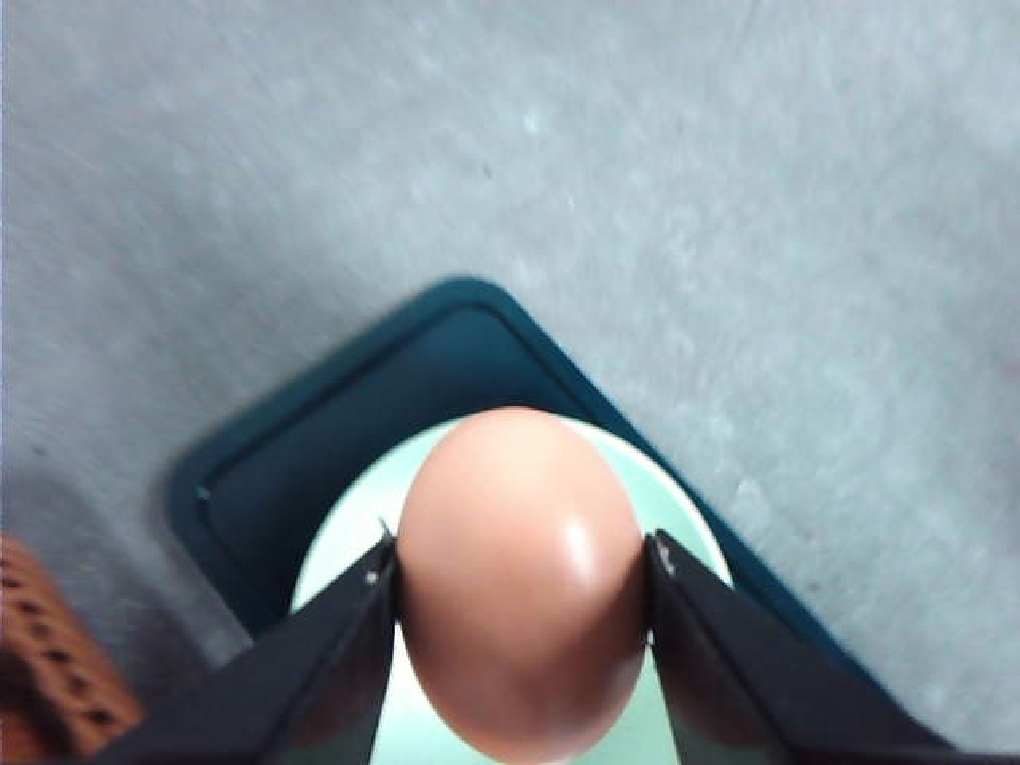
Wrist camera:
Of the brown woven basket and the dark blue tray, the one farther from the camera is the dark blue tray.
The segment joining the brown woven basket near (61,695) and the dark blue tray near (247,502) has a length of 9.3 cm.
